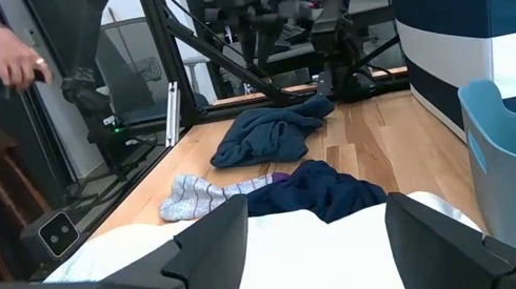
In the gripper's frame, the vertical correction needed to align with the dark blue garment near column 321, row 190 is 98 mm down.
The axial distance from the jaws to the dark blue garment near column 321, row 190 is 198 mm.
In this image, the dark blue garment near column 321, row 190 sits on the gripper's right.
